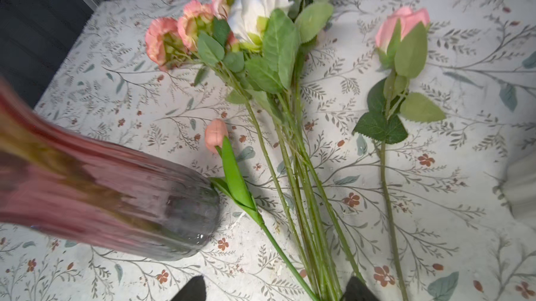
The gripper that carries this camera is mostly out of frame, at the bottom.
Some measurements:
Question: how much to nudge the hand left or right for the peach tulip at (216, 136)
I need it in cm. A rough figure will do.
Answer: Roughly 7 centimeters left.

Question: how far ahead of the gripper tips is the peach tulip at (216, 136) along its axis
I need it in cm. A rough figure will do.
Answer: Estimated 20 centimeters.

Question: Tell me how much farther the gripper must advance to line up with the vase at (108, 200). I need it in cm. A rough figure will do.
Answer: Approximately 6 centimeters.

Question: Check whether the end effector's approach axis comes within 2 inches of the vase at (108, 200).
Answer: no

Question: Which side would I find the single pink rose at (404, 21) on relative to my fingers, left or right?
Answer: Hmm, right.

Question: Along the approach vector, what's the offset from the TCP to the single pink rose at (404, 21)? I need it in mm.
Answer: Looks like 219 millimeters.

